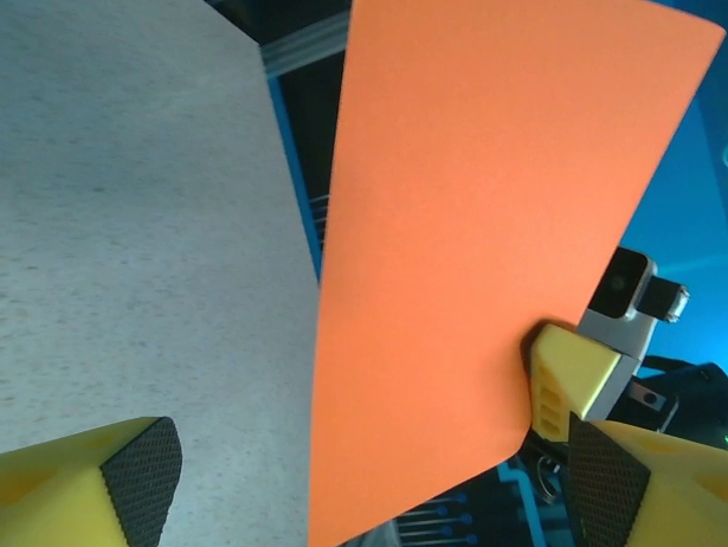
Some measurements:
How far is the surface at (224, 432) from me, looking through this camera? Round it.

44 cm.

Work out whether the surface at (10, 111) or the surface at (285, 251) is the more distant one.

The surface at (285, 251).

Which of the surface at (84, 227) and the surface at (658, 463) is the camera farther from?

The surface at (84, 227).

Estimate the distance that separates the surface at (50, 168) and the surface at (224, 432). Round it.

27 cm.

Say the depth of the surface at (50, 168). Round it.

33 cm.

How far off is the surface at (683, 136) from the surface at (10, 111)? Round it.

72 cm.

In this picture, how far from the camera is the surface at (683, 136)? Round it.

59 cm.

